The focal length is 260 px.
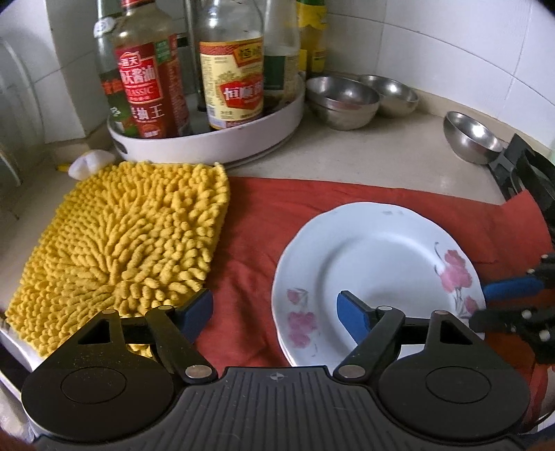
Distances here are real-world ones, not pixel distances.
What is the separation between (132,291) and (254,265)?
0.351 feet

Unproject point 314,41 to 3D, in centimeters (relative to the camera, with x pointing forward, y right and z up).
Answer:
(32.9, 6.3, 30.4)

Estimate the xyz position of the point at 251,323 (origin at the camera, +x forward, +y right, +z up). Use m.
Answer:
(0.185, -0.018, -0.067)

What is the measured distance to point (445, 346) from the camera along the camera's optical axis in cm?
6.3

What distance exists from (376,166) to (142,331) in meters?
0.314

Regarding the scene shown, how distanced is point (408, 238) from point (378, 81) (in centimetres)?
35.2

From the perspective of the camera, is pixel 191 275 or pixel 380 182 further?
pixel 380 182

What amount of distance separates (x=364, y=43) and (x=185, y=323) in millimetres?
519

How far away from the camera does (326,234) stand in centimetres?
20.5

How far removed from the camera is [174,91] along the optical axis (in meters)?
0.224

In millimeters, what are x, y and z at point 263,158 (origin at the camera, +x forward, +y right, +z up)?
(312, -14, 91)

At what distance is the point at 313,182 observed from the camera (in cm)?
28.3

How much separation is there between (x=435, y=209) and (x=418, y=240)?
8.7cm

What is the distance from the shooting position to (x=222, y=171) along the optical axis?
0.847ft

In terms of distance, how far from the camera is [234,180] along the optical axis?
0.922 ft

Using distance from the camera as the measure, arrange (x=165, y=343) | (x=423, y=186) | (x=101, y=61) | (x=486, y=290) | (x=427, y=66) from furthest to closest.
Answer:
(x=427, y=66) > (x=423, y=186) > (x=101, y=61) > (x=486, y=290) > (x=165, y=343)

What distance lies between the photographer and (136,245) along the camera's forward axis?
0.705 ft

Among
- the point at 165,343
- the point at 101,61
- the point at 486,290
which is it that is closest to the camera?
the point at 165,343

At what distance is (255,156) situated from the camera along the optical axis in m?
0.304

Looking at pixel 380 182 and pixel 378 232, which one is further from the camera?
pixel 380 182

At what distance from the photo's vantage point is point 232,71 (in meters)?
0.207

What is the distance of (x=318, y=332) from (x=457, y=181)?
305mm

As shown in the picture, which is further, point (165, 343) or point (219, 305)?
point (219, 305)
